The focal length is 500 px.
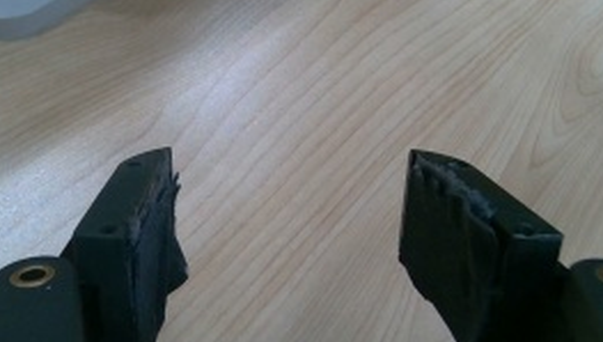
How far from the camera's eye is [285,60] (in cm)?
21.3

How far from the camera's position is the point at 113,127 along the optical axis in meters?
0.166

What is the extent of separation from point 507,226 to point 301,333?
0.111m

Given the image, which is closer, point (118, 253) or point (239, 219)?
point (118, 253)

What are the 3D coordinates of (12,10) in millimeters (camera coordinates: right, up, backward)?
(-94, 53, -152)

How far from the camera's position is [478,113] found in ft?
0.850

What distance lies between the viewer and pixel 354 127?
0.714ft

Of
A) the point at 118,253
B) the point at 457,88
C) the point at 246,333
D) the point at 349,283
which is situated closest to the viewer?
the point at 118,253

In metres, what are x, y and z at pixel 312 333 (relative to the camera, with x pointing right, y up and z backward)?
(0.004, -0.057, -0.174)

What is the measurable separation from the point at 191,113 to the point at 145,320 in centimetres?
11.5

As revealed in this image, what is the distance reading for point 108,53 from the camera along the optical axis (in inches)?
6.89

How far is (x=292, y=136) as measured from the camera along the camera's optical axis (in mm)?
200

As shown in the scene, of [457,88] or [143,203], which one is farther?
[457,88]

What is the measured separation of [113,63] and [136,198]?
0.111m

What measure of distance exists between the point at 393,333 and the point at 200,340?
7.5cm

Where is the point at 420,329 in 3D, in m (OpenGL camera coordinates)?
(0.045, -0.061, -0.196)

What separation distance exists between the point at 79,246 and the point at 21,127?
0.103m

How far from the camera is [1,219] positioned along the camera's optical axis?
0.138 m

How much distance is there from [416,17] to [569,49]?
11.7 cm

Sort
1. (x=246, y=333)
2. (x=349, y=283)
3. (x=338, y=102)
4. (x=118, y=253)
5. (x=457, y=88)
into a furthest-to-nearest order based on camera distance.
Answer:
(x=457, y=88) → (x=338, y=102) → (x=349, y=283) → (x=246, y=333) → (x=118, y=253)

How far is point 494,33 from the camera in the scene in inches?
11.44

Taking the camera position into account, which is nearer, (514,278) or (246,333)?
(514,278)

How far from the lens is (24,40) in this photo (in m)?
0.162
